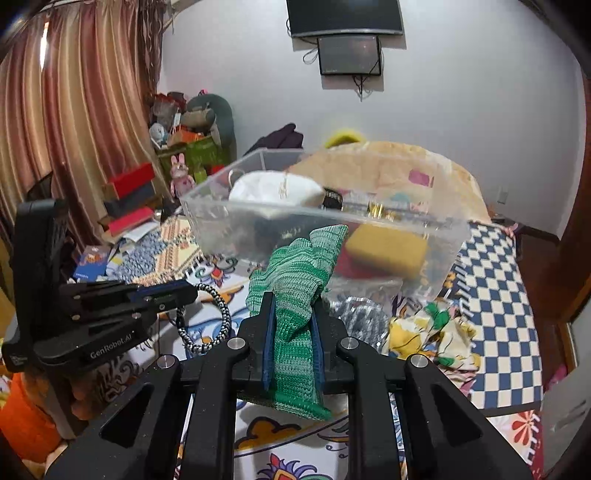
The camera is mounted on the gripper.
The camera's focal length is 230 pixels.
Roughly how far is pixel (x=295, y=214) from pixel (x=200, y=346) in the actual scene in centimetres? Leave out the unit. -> 13.0
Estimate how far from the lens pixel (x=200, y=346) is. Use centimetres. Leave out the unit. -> 16.3
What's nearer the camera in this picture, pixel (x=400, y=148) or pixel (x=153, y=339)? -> pixel (x=153, y=339)
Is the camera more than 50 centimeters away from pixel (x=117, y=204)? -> yes
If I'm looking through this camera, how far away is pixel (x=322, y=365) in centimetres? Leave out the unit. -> 7.0
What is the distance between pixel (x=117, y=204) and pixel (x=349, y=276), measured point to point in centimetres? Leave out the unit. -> 115.5
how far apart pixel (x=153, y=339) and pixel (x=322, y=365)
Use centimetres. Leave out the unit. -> 17.5
